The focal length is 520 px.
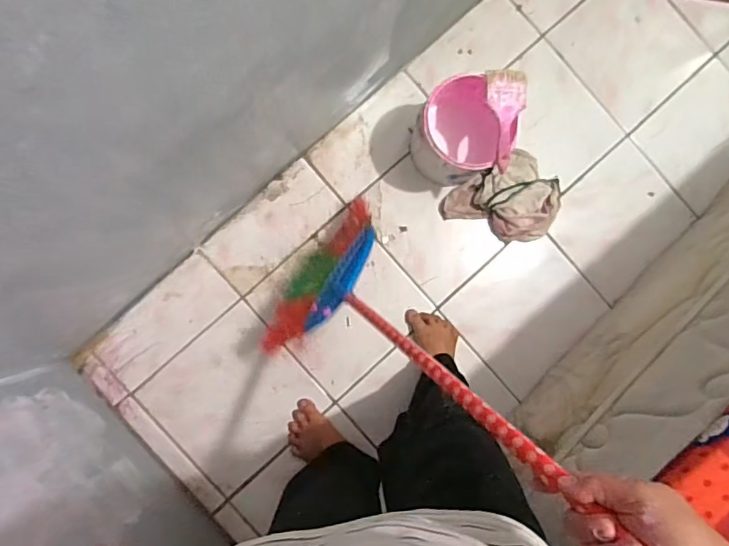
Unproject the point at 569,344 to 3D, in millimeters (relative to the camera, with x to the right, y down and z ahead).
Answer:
(427, 150, 1097)

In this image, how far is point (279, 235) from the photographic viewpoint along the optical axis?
3.472ft

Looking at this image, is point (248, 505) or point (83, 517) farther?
point (248, 505)

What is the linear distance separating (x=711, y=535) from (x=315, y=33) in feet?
2.051

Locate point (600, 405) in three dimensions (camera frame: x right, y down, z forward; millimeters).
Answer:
(381, 213, 847)

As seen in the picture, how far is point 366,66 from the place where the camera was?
908 mm

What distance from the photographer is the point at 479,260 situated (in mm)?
1084

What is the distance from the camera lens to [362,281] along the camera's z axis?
1.046 meters

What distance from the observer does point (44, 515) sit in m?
0.679

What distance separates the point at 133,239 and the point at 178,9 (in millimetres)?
445

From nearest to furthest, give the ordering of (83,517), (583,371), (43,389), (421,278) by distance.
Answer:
(83,517), (43,389), (583,371), (421,278)

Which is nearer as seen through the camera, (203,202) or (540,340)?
(203,202)

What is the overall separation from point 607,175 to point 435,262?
1.358 feet

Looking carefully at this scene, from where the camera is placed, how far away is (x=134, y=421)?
39.74 inches

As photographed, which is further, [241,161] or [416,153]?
[416,153]

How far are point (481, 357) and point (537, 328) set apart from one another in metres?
0.146

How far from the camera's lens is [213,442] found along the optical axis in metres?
1.028

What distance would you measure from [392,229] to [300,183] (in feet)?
0.686

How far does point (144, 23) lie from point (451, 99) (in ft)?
2.327

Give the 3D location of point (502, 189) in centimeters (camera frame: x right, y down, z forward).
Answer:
(28.2, -17.1, 107.0)

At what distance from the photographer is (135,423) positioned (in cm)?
101.0

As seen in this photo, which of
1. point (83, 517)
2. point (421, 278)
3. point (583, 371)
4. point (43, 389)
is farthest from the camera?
point (421, 278)

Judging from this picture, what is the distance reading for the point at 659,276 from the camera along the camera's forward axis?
1.042 m
